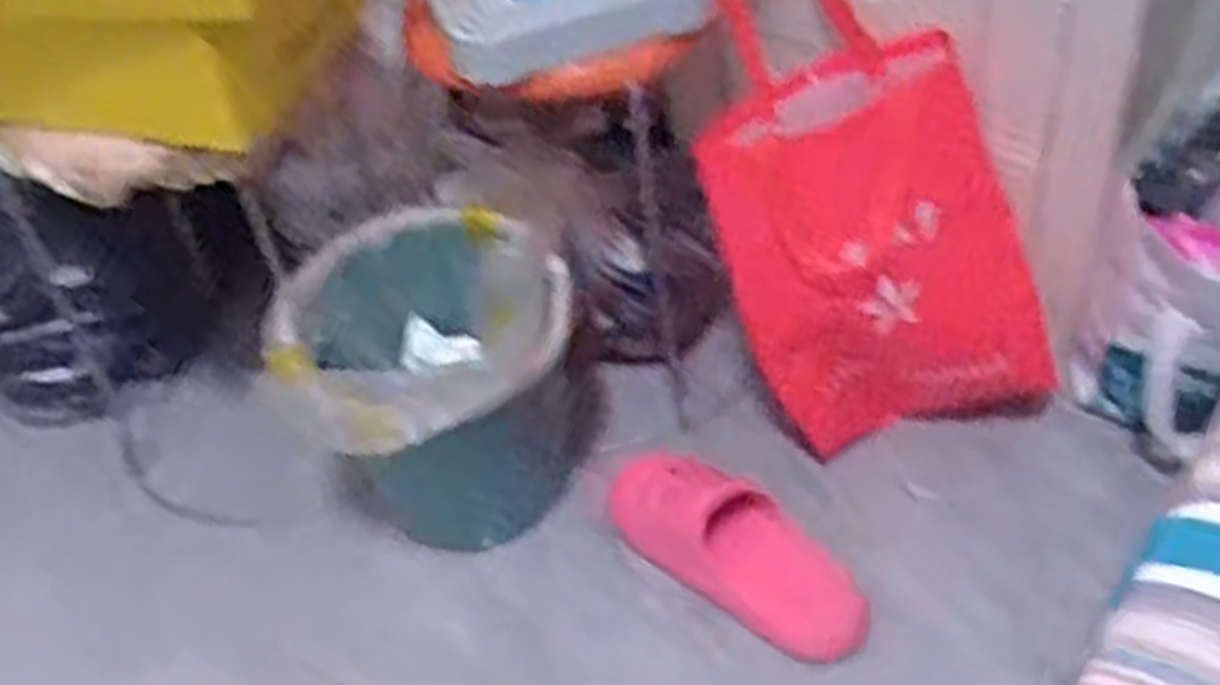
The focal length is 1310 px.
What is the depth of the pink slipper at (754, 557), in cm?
113.1
